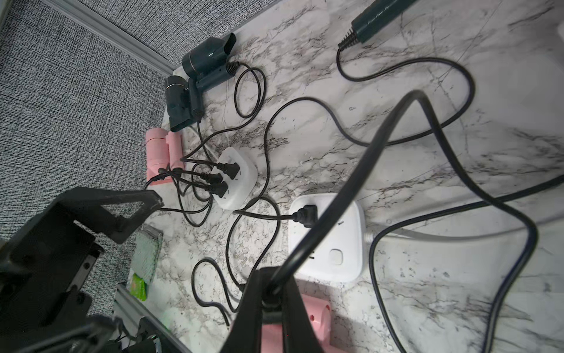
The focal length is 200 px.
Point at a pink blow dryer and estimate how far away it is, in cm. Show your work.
Location: (163, 142)
Edge pixels: (146, 154), (181, 153)
Apparent size = sqrt((181 - 146)**2 + (154 - 153)**2) = 35 px
Actual size ~ 9.8 cm
Distance = focal length * actual size / apparent size = 200 * 9.8 / 35 = 56.0 cm
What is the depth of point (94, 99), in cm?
61.6
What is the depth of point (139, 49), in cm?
70.4
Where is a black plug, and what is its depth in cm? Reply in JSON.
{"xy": [306, 215], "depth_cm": 24.1}
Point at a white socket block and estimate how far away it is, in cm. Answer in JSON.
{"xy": [239, 186], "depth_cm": 36.0}
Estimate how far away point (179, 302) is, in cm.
44.1
